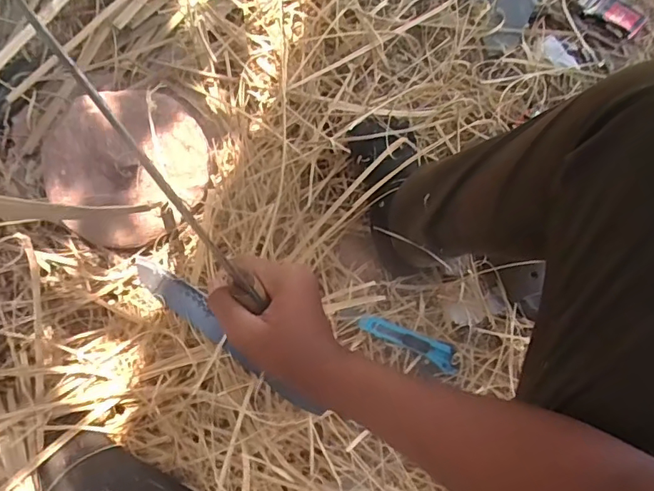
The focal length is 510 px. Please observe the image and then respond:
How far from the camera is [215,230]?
0.695 m

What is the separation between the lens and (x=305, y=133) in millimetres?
743

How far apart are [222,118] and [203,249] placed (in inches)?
7.72

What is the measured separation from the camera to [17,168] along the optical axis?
737 millimetres

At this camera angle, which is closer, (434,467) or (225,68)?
(434,467)

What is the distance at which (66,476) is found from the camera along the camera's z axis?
25.33 inches

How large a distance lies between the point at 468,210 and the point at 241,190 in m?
0.332

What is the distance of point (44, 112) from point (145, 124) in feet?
0.615

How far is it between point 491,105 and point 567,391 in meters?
0.479

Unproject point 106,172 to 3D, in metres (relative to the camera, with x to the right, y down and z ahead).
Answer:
(-0.282, -0.093, 0.657)

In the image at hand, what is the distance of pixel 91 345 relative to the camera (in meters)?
0.682

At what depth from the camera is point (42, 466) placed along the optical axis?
2.140 feet

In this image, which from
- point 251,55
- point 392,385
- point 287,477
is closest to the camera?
point 392,385

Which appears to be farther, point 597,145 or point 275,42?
point 275,42

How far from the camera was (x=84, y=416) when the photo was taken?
0.672m

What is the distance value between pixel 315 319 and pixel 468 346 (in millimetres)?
351

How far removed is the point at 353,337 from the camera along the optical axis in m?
0.695

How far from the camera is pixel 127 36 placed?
770 millimetres

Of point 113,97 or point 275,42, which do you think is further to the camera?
point 275,42

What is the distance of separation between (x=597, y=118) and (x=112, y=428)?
665 mm

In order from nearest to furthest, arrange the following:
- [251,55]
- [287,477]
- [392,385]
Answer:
[392,385]
[287,477]
[251,55]

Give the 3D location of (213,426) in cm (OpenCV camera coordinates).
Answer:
(-14.7, 23.4, 66.4)

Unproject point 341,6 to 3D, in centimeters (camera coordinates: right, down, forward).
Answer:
(2.2, -35.6, 76.6)
